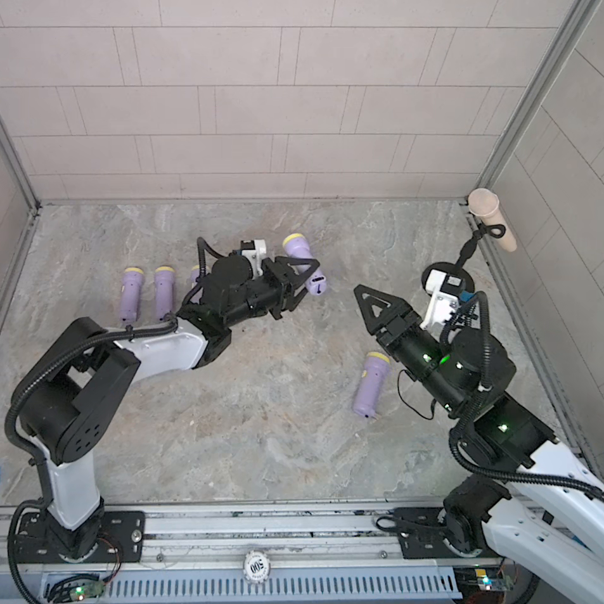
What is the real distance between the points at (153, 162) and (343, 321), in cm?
59.0
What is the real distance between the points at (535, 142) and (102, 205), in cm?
102.2
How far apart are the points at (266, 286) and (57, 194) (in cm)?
72.0
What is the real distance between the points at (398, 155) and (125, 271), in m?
0.71
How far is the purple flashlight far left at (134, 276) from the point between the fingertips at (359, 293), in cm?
50.2
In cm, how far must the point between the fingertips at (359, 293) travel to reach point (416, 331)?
10.4
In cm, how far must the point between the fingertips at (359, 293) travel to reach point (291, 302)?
11.7
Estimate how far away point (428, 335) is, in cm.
63.5
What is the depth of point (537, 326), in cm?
102.1
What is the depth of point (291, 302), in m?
0.77
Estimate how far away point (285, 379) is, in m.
0.91
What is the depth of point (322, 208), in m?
1.20
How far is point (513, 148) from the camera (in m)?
1.09
